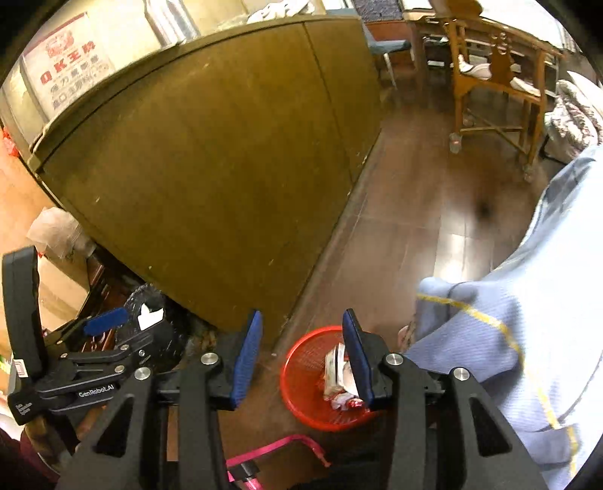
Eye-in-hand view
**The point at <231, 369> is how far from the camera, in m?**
approx. 0.07m

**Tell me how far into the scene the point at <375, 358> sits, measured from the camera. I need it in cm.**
approx. 8cm

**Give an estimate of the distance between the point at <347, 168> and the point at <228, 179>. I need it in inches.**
approx. 21in

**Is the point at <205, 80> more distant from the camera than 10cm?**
yes

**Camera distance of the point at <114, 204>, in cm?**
approx. 20cm

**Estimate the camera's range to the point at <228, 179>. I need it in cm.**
approx. 34cm

